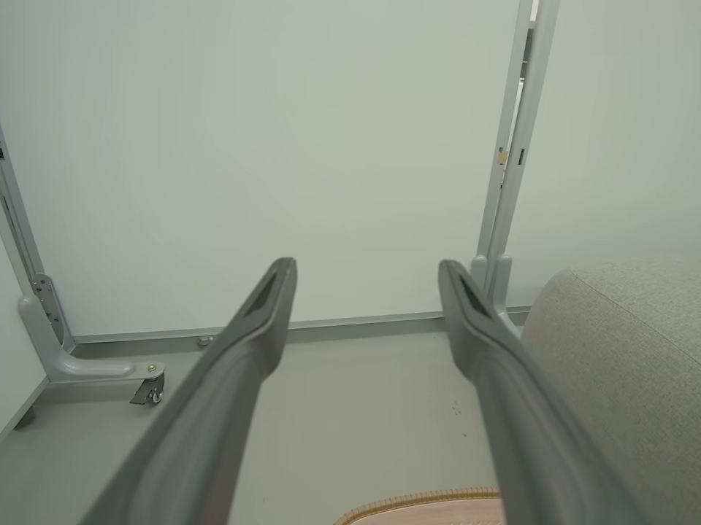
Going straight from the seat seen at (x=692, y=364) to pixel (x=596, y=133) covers 58.5 centimetres.
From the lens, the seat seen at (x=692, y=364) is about 40.5 centimetres away.
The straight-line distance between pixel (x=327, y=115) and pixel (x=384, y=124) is 11.5 centimetres.
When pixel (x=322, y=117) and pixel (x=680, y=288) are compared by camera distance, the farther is pixel (x=322, y=117).
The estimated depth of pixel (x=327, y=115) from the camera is 68.3 centimetres.
